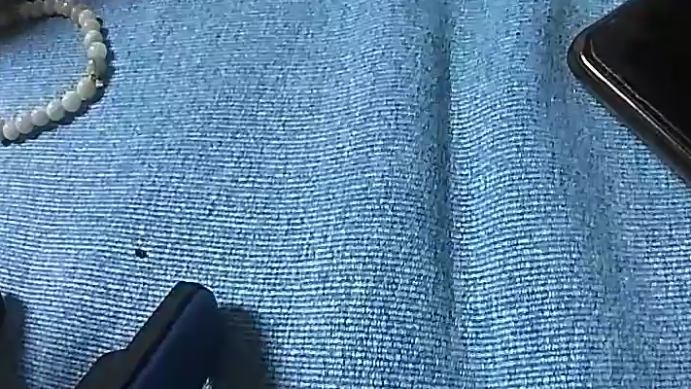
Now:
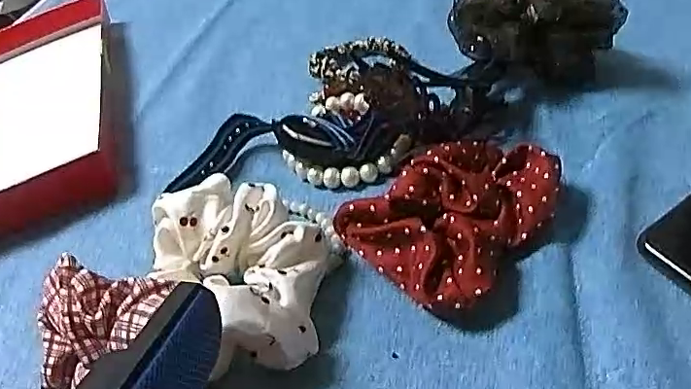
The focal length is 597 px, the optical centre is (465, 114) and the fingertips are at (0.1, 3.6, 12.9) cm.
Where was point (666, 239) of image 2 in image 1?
[611, 47]
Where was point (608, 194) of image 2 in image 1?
out of view
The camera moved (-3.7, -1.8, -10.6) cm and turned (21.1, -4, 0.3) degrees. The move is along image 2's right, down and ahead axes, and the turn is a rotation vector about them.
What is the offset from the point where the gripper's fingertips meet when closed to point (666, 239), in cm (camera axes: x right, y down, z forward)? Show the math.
Match in image 1: (611, 47)
Lens distortion: too large to triangulate
Depth ≈ 23.7 cm
Right of the camera ≈ 8.4 cm
Down from the camera ≈ 5.3 cm
Offset = (right, down, depth) - fingertips = (8.4, 5.3, 23.7) - (0.1, 3.6, 12.9) = (8.3, 1.7, 10.8) cm
Between the fingers? no
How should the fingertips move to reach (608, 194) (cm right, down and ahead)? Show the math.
Match in image 1: out of view, so can't triangulate
Depth ≈ 27.0 cm
Right of the camera ≈ 6.7 cm
Down from the camera ≈ 3.7 cm
Offset = (right, down, depth) - fingertips = (6.7, 3.7, 27.0) - (0.1, 3.6, 12.9) = (6.6, 0.1, 14.1) cm
Between the fingers? no
